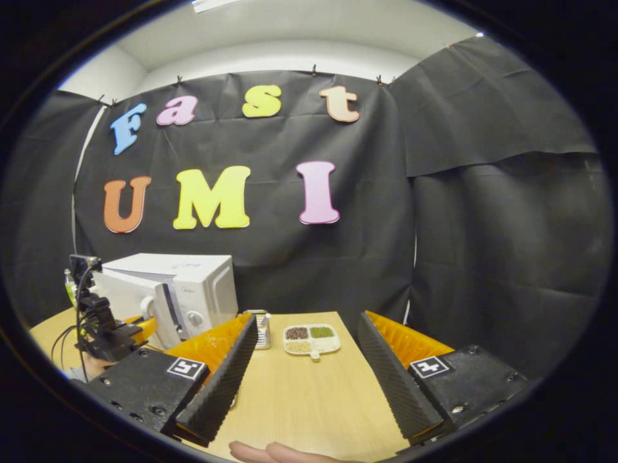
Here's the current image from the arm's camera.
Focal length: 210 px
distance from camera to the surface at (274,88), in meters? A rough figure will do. The camera is 0.78 meters from the surface at (274,88).
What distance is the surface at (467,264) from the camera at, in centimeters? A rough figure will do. That's 57 centimeters.
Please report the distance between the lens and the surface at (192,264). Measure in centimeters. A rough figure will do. The camera is 54 centimeters from the surface at (192,264).
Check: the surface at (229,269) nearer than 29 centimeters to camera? No.
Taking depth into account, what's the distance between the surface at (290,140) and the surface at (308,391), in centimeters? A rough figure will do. My estimate is 98 centimeters.
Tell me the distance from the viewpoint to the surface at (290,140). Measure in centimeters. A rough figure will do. Looks like 82 centimeters.
